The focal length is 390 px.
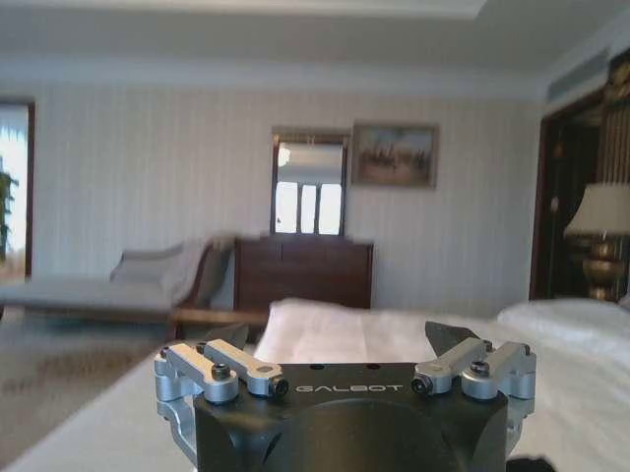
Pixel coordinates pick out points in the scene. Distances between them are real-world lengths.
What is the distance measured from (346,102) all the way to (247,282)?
190.2 cm

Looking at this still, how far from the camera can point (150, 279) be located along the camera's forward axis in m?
3.594

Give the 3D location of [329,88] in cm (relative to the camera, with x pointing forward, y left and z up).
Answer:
(363.3, -12.4, 142.9)

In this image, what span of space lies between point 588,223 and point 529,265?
142.9 centimetres

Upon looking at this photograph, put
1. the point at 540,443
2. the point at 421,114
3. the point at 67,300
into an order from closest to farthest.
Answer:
1. the point at 540,443
2. the point at 67,300
3. the point at 421,114

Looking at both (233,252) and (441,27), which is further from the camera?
(233,252)

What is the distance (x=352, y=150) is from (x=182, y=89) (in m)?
1.714

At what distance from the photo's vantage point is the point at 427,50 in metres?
3.187

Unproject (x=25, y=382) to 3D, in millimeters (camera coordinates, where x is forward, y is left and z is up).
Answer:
(2233, 1690, -821)

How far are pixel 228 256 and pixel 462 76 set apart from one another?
2.729 metres

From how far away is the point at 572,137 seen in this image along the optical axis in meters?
3.383

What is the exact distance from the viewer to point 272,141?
3660mm

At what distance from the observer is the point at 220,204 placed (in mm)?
3693

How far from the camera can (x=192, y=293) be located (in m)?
3.003

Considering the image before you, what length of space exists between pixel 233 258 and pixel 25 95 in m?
2.560

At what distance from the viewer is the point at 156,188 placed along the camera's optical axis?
12.124 ft

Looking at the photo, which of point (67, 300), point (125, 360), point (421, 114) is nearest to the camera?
point (125, 360)

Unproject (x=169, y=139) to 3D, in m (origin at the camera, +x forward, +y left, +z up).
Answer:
(3.677, 1.392, 0.970)

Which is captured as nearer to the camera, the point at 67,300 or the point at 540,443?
the point at 540,443

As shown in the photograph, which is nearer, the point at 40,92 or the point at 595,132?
the point at 595,132

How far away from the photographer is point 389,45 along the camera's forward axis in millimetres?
3137

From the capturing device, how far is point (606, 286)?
92.64 inches

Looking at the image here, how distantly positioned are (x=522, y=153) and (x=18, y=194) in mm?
4889
